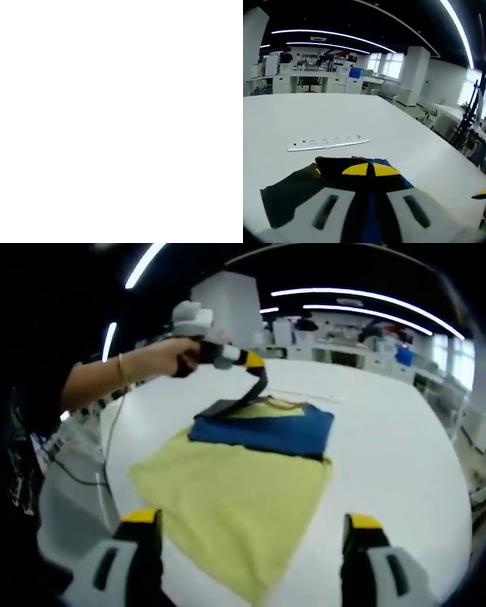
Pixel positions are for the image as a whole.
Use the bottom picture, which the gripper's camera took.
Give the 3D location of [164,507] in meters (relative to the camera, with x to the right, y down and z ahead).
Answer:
(-0.139, 0.111, 0.217)

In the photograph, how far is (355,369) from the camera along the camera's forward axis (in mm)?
734

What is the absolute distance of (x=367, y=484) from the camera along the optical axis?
0.196m

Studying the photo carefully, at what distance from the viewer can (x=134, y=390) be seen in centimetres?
132.2

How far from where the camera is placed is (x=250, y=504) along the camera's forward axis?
208mm

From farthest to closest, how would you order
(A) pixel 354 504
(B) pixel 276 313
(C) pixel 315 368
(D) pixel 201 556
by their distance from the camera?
(B) pixel 276 313, (C) pixel 315 368, (A) pixel 354 504, (D) pixel 201 556

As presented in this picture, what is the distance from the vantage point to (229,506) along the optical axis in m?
0.211

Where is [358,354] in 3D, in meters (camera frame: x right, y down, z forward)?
(1.581, -1.243, 1.660)

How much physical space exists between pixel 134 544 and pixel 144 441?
42.7 centimetres

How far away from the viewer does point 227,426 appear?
375 mm

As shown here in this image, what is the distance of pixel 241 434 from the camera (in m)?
0.340

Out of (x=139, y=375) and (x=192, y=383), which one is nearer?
(x=139, y=375)

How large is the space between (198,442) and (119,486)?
0.734 ft

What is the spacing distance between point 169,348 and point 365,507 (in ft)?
1.221

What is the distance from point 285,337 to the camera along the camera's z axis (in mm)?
2086

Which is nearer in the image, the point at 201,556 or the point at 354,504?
the point at 201,556

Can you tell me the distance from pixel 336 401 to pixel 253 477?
358 mm
